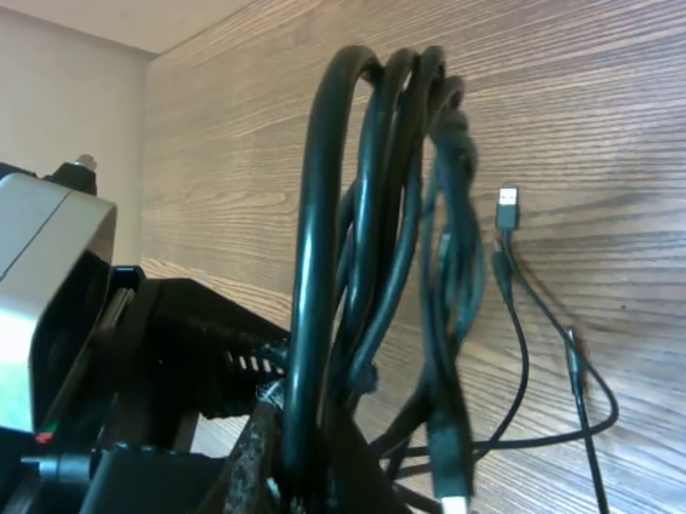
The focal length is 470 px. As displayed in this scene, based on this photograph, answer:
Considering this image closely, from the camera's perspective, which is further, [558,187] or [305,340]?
[558,187]

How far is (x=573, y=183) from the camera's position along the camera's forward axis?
0.328 meters

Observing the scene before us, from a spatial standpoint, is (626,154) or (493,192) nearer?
(626,154)

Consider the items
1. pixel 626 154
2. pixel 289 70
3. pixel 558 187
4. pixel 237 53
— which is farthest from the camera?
pixel 237 53

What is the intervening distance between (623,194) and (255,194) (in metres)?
0.425

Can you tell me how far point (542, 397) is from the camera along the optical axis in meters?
0.344

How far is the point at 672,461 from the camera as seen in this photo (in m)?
0.289

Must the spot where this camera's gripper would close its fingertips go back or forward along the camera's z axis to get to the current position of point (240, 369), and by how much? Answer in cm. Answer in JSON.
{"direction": "forward", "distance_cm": 7.6}

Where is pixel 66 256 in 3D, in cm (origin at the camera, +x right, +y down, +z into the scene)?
(-5.6, 0.0, 9.0)

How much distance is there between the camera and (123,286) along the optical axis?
6.43 inches

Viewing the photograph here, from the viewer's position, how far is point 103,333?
14.5 cm

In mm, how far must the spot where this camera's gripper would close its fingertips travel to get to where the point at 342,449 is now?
23

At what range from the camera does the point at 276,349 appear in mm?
157

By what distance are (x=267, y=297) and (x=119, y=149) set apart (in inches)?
20.13

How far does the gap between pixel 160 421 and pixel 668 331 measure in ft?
0.956

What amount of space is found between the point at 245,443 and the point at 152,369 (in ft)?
0.317

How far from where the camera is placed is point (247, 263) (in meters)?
0.620

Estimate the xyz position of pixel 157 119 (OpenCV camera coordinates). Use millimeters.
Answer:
(-344, -256, 839)

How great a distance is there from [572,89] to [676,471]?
0.827 feet

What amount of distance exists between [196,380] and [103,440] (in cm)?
5.1

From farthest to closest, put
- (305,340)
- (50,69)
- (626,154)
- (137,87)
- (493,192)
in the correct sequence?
(137,87) → (50,69) → (493,192) → (626,154) → (305,340)

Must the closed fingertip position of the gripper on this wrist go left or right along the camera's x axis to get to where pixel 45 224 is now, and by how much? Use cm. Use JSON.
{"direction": "left", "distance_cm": 5.6}

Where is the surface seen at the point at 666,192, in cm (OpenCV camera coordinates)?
(19.6, -4.0, 29.0)

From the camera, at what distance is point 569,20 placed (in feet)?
1.079

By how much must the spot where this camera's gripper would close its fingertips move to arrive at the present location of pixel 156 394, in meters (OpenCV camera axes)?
(-0.060, 0.014, 0.063)

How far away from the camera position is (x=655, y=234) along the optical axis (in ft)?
0.965

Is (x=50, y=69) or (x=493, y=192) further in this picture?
(x=50, y=69)
